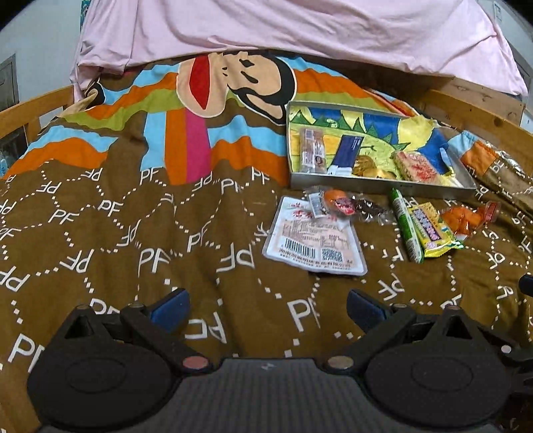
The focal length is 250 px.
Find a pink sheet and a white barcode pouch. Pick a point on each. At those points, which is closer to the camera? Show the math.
Pink sheet: pixel (299, 30), depth ~ 50.8 cm
White barcode pouch: pixel (315, 241), depth ~ 25.6 cm
Depths: 25.6 < 50.8
Answer: white barcode pouch
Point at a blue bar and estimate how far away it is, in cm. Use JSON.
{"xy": [346, 150], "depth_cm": 41.4}
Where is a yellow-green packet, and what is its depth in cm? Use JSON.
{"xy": [433, 229], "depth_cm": 26.8}
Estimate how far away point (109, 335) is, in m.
0.064
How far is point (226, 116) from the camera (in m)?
0.419
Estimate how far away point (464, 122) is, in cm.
47.3
